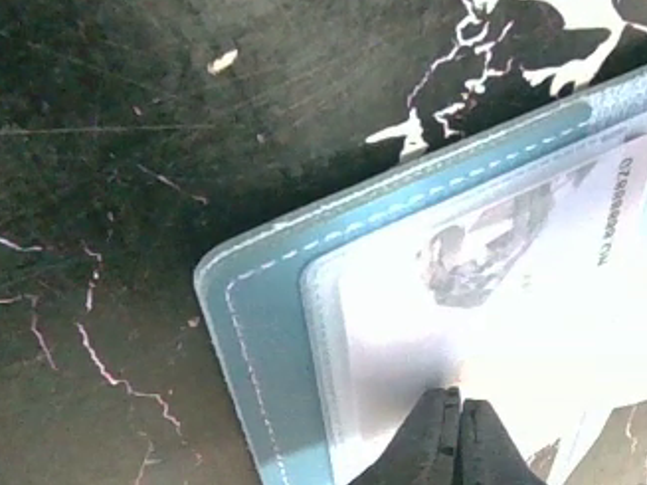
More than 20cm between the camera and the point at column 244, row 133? no
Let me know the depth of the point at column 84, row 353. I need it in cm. It's roughly 11.2cm from the lens.
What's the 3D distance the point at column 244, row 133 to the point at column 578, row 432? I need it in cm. ~14.1cm
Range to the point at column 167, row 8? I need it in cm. The camera is 8.6cm from the point at column 167, row 8.
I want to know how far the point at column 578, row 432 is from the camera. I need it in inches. Estimated at 8.1in.
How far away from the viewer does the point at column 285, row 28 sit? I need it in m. Maybe 0.093m.
